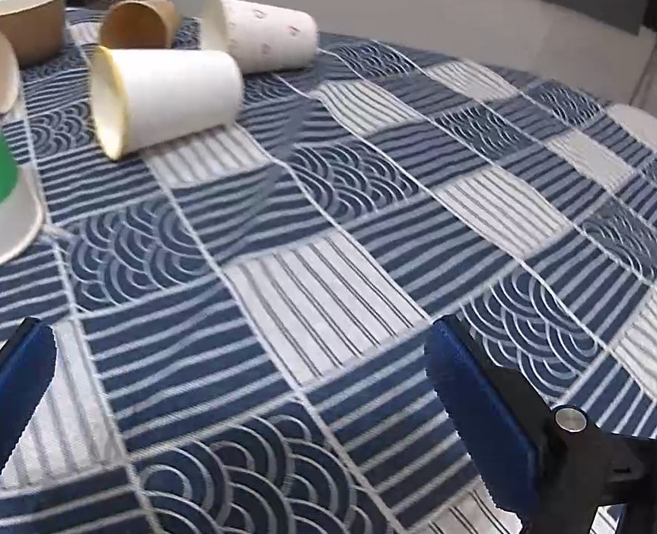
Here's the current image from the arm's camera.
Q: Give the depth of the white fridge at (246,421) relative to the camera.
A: not visible
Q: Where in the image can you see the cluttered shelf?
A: not found
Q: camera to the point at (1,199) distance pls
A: 7.6 in
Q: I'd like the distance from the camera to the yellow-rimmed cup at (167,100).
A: 10.3 in
